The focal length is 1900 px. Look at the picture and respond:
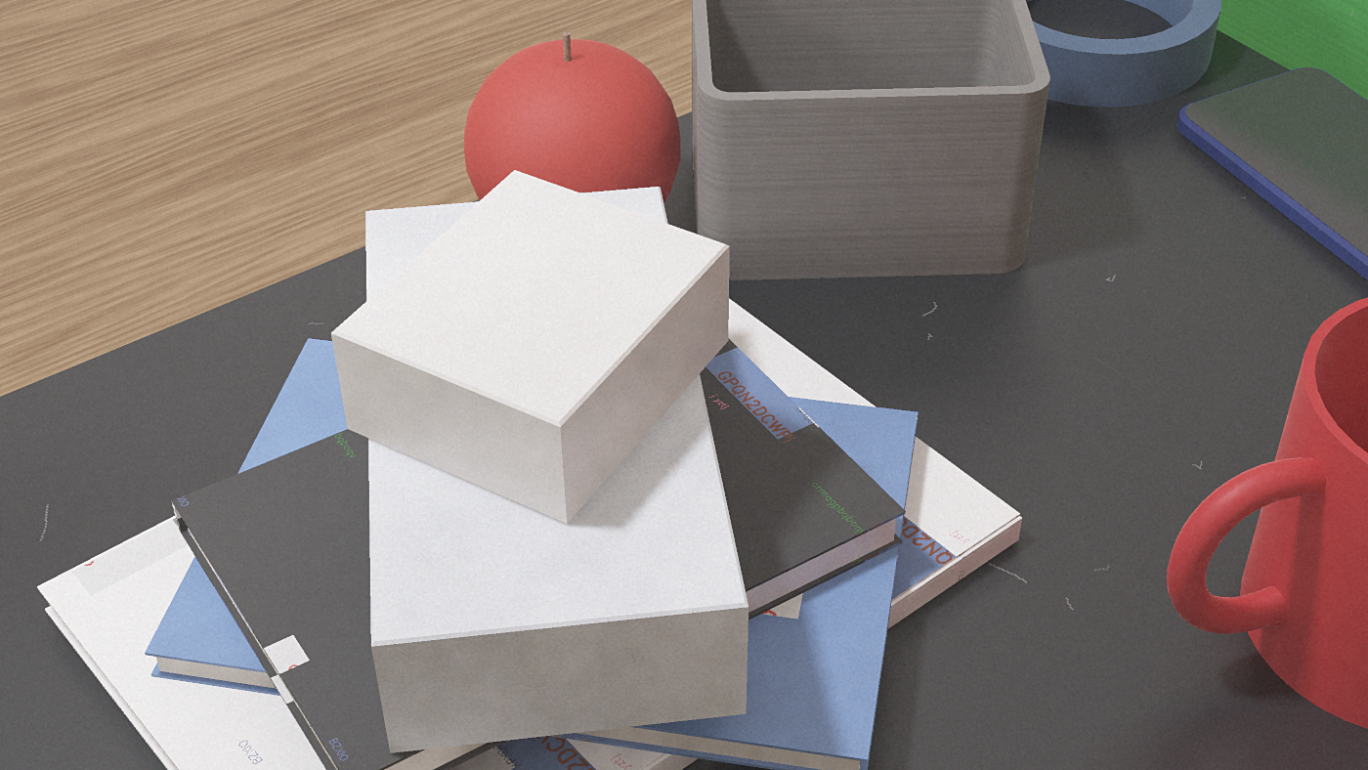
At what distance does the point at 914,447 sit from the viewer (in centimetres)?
58.2

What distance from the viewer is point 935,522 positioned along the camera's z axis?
558 millimetres

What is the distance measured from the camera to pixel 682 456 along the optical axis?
1.594 feet

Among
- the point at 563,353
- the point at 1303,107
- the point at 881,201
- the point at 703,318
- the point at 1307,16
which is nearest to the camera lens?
the point at 563,353

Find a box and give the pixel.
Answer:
(534,342)

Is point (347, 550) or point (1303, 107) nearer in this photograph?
point (347, 550)

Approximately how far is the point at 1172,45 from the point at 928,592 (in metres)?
0.289

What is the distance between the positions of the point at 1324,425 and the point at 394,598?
0.235 metres

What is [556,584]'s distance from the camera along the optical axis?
453mm

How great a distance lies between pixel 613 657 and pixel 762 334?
0.192 meters

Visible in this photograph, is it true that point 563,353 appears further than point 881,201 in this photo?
No

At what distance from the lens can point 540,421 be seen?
0.448 metres

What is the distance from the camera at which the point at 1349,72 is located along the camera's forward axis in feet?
2.652

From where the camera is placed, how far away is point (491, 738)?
0.468 m

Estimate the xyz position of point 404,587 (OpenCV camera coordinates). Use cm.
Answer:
(-6.7, 4.8, 45.3)

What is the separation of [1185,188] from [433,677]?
1.239 ft

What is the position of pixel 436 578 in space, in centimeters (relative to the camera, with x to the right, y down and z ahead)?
(-5.9, 4.7, 45.5)

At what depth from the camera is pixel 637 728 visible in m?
0.494
